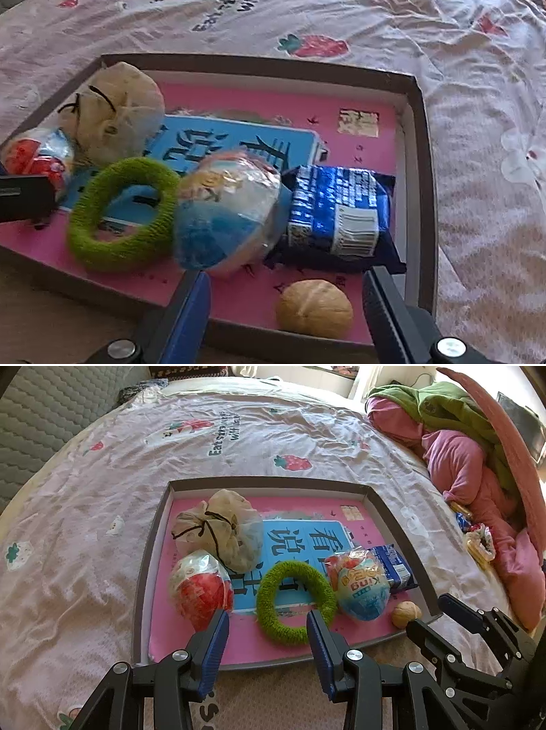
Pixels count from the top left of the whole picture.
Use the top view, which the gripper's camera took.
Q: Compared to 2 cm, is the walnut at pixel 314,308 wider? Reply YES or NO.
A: YES
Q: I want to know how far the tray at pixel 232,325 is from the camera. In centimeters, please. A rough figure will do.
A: The tray at pixel 232,325 has a depth from the camera of 14 cm.
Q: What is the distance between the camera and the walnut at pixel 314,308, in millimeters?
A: The z-distance from the camera to the walnut at pixel 314,308 is 140 mm.
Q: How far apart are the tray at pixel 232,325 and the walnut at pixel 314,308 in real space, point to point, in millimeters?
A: As the crow flies, the tray at pixel 232,325 to the walnut at pixel 314,308 is 33 mm.
